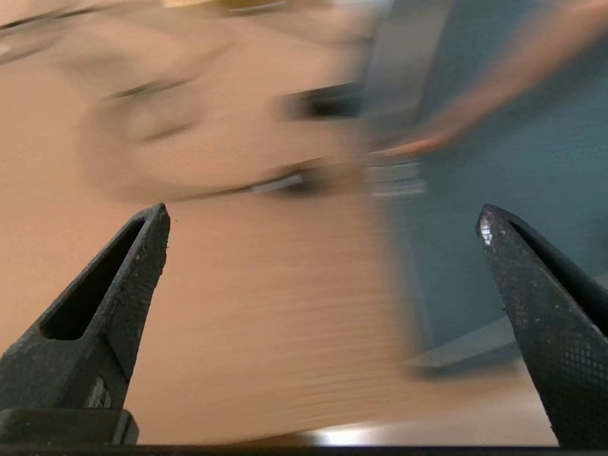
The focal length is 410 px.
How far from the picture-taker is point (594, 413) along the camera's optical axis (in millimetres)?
74

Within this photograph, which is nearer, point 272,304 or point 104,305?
point 104,305

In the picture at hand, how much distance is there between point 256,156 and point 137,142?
11.7cm

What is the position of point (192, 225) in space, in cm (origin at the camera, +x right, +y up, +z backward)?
(-10.1, 0.3, -36.8)

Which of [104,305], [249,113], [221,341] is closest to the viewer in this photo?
[104,305]

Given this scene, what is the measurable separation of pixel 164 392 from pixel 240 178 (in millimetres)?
205

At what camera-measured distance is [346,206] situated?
1.381 feet

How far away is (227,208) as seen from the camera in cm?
38.5

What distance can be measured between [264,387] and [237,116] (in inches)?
10.85

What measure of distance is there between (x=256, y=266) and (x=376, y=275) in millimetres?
115

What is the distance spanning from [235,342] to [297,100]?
0.926 ft

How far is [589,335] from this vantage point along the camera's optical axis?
0.07 meters

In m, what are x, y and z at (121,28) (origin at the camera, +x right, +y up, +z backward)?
(-0.207, 0.227, -0.454)

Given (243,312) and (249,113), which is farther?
(249,113)

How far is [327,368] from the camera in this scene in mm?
338

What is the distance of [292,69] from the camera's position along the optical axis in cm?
49.0

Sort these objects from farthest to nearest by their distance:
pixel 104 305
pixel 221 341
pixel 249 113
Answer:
pixel 249 113
pixel 221 341
pixel 104 305

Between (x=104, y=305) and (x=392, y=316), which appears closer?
(x=104, y=305)

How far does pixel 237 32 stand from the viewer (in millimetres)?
498

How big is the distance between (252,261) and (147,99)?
0.683ft

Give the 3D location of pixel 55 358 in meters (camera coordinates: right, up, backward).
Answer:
(-0.042, -0.022, -0.066)

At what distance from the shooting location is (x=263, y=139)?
43.3cm

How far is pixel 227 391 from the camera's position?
31.1cm
